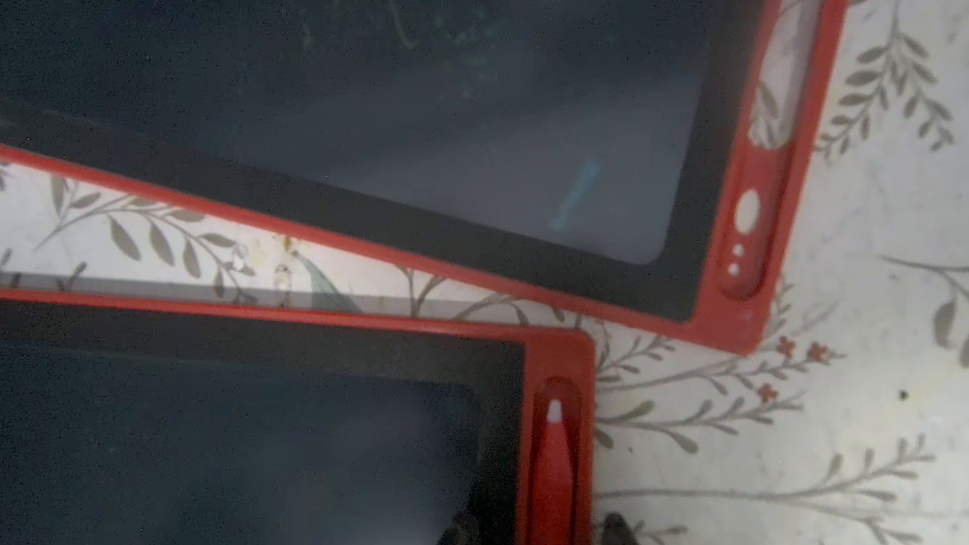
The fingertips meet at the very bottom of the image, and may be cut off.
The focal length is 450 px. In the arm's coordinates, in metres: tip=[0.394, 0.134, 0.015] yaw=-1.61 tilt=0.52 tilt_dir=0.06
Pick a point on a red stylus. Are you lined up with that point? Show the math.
Red stylus: pixel (552, 460)
Going straight down, the gripper lands at: (546, 540)
Gap right in the picture ≈ 0.000 m
Gap up in the picture ≈ 0.016 m
Picture right, in the arm's axes = (cos(yaw), sin(yaw)) = (cos(-1.61), sin(-1.61)) = (-0.039, -0.999)
Picture up, in the arm's axes = (-sin(yaw), cos(yaw)) = (0.999, -0.039)
Move = gap right * picture right + gap up * picture up = 0.000 * (-0.039, -0.999) + 0.016 * (0.999, -0.039) = (0.016, -0.001) m
New position = tip + move = (0.394, 0.134) + (0.016, -0.001) = (0.410, 0.133) m
Length of the move = sqrt(0.016^2 + (-0.001)^2) = 0.016 m
Lined up (within 0.02 m)? 0.016 < 0.02, so yes
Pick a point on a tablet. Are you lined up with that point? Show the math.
Tablet: pixel (200, 479)
Going straight down, the gripper lands at: (546, 540)
Gap right in the picture ≈ -0.076 m
Gap up in the picture ≈ 0.010 m
Picture right, in the arm's axes = (cos(yaw), sin(yaw)) = (cos(-1.61), sin(-1.61)) = (-0.039, -0.999)
Picture up, in the arm's axes = (-sin(yaw), cos(yaw)) = (0.999, -0.039)
Move = gap right * picture right + gap up * picture up = -0.076 * (-0.039, -0.999) + 0.010 * (0.999, -0.039) = (0.013, 0.076) m
New position = tip + move = (0.394, 0.134) + (0.013, 0.076) = (0.407, 0.210) m
Length of the move = sqrt(0.013^2 + 0.076^2) = 0.077 m
Lined up (within 0.02 m)? 0.077 >= 0.02, so no
